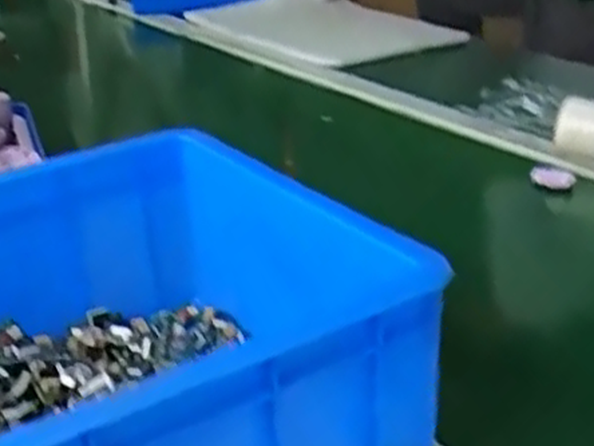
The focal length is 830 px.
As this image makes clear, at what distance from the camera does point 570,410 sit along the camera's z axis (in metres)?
0.915

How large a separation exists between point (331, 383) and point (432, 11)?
1.461 meters

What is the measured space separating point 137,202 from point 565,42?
3.778ft

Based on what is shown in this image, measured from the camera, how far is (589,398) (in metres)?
0.905

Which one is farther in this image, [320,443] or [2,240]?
[2,240]

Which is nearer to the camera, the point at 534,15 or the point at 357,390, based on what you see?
the point at 357,390

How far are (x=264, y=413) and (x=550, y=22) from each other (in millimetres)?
1330

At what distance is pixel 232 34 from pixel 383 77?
0.276 metres

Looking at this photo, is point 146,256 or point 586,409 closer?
point 146,256

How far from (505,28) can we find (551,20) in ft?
0.470

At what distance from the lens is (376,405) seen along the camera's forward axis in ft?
1.177

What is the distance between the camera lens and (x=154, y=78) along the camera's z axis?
1.678 meters

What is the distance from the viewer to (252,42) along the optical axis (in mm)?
1269

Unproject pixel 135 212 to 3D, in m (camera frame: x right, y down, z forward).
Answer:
(-0.104, -0.007, 0.530)

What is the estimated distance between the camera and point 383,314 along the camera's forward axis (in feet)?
1.101

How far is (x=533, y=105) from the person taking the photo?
95.4 cm

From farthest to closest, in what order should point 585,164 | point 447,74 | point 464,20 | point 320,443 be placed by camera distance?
1. point 464,20
2. point 447,74
3. point 585,164
4. point 320,443

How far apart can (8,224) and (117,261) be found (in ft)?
0.266

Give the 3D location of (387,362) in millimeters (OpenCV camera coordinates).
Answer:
(38, 59, 352)

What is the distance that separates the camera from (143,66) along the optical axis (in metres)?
1.627

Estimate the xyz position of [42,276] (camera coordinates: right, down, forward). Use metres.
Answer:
(-0.160, 0.034, 0.515)

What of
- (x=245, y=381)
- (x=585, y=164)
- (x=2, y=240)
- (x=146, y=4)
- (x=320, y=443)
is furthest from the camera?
(x=146, y=4)

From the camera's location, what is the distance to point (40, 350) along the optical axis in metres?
0.465
